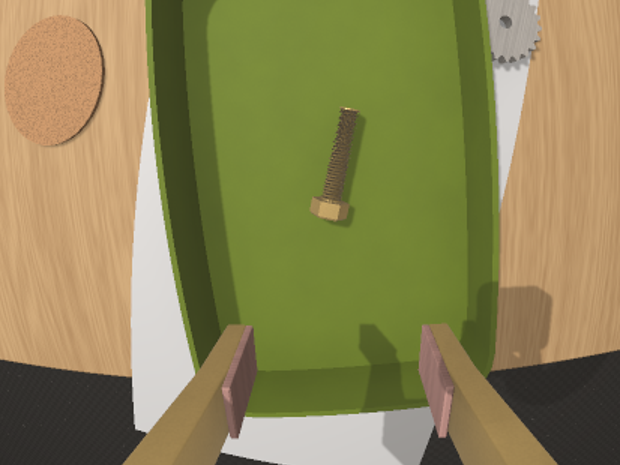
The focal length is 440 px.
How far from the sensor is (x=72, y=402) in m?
1.25

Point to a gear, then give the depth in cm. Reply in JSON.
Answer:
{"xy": [515, 23], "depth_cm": 21.5}

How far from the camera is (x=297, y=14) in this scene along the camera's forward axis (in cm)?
23.2

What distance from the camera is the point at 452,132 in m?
0.24

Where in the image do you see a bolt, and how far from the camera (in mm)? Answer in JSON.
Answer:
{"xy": [337, 171], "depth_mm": 240}

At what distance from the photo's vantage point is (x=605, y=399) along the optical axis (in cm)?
112.3

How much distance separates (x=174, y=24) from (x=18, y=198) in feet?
0.58

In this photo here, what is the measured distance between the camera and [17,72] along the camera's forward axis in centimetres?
25.0

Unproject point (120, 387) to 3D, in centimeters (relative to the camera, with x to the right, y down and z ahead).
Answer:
(-58.8, 48.1, 121.3)

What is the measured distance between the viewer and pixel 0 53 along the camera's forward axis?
25.2 cm

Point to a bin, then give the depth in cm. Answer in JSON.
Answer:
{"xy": [267, 128], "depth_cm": 24.9}

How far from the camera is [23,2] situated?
0.793ft

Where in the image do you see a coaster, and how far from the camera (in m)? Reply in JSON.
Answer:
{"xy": [54, 80], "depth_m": 0.250}

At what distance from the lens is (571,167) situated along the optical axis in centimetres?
24.4

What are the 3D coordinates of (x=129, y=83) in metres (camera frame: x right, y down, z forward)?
(-0.116, -0.093, 0.252)
